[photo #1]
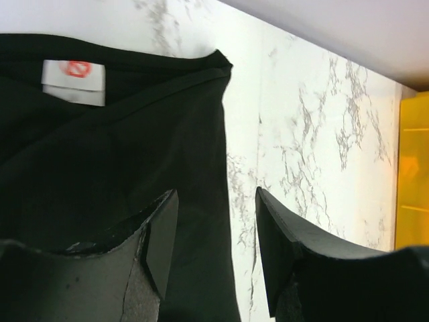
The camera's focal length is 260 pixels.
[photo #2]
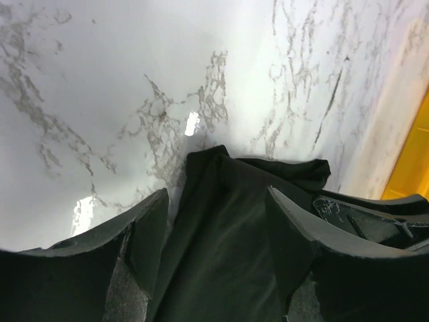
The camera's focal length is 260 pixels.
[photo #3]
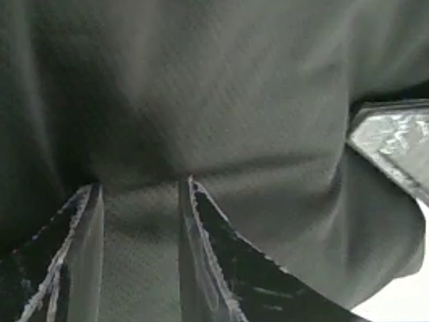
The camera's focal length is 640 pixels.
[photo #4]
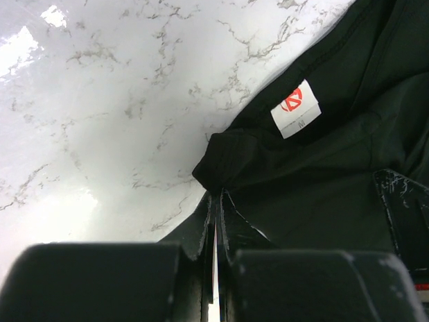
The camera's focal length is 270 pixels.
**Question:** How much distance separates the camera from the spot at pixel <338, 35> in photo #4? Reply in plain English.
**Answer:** Along the camera's viewing axis, the spot at pixel <338, 35> in photo #4 is 6.5 in out.

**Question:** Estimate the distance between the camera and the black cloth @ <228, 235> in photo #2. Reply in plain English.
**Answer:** The black cloth @ <228, 235> in photo #2 appears at a camera distance of 7.9 in.

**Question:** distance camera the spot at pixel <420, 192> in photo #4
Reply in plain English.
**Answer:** From the lens, the spot at pixel <420, 192> in photo #4 is about 7.8 in away.

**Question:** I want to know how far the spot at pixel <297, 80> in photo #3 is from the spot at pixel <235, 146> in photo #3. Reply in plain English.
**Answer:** The direct distance between the spot at pixel <297, 80> in photo #3 and the spot at pixel <235, 146> in photo #3 works out to 1.1 in.

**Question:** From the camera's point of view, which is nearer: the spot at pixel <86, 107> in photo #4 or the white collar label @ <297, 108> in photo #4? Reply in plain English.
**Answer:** From the camera's viewpoint, the closer of the spot at pixel <86, 107> in photo #4 and the white collar label @ <297, 108> in photo #4 is the spot at pixel <86, 107> in photo #4.

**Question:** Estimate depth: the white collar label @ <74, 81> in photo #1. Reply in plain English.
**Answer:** Along the camera's viewing axis, the white collar label @ <74, 81> in photo #1 is 6.1 in out.

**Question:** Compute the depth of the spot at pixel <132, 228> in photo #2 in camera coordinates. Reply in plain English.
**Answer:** In camera coordinates, the spot at pixel <132, 228> in photo #2 has a depth of 3.5 in.

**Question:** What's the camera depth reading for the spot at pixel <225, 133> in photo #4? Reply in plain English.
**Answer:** The spot at pixel <225, 133> in photo #4 sits 6.1 in from the camera.

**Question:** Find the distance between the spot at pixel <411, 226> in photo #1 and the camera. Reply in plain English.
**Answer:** Measured from the camera, the spot at pixel <411, 226> in photo #1 is 16.4 in away.

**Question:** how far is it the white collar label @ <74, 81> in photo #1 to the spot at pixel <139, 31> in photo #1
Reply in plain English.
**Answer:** The white collar label @ <74, 81> in photo #1 and the spot at pixel <139, 31> in photo #1 are 2.2 in apart.

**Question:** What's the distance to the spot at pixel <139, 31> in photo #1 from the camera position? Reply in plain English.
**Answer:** Along the camera's viewing axis, the spot at pixel <139, 31> in photo #1 is 6.9 in out.

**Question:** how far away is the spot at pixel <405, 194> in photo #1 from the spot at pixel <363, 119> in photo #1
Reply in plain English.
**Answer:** From the spot at pixel <363, 119> in photo #1 to the spot at pixel <405, 194> in photo #1 it is 6.6 in.

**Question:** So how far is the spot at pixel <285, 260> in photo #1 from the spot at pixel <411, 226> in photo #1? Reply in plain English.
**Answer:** distance from the spot at pixel <285, 260> in photo #1 to the spot at pixel <411, 226> in photo #1 is roughly 17.6 in

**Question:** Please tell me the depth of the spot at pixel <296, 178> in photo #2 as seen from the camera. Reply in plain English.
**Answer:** From where the picture was taken, the spot at pixel <296, 178> in photo #2 is about 10.4 in away.

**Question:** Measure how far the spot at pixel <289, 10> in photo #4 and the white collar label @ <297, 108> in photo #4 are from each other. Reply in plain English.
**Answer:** From the spot at pixel <289, 10> in photo #4 to the white collar label @ <297, 108> in photo #4 it is 2.2 in.

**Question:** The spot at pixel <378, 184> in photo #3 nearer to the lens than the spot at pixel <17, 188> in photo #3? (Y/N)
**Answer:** N

